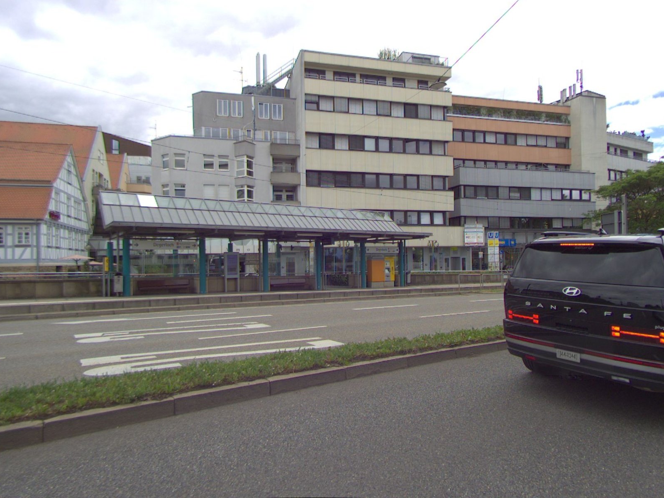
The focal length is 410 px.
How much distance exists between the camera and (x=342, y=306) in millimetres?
14449

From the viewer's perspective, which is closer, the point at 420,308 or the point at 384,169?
the point at 420,308

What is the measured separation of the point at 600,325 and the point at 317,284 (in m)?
20.7

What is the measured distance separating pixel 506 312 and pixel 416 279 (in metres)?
26.0

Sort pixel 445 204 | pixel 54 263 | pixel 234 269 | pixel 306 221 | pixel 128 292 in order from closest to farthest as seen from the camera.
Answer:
pixel 128 292
pixel 234 269
pixel 306 221
pixel 54 263
pixel 445 204

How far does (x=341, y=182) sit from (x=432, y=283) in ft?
58.6

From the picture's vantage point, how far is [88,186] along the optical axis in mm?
43493

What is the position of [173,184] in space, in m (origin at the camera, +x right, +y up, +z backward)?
(-15.46, 6.09, -39.35)

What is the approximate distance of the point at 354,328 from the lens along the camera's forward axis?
29.2ft

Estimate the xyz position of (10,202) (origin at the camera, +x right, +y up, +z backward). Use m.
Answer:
(-23.65, 3.26, -29.16)

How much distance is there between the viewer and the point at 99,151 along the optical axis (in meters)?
48.0

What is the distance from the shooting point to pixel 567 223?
57216 mm

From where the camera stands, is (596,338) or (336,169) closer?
(596,338)

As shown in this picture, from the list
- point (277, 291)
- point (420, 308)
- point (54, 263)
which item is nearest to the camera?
point (420, 308)

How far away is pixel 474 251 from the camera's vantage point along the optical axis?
194 ft

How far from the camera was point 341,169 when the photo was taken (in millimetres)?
42992

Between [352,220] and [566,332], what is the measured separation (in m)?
23.8

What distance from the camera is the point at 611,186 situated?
140ft

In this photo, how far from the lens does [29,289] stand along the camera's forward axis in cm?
1623

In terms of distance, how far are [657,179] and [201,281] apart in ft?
156

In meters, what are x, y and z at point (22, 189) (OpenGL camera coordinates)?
(-23.43, 4.33, -30.04)

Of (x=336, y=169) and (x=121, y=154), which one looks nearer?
(x=336, y=169)

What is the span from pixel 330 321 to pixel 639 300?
7.49 m
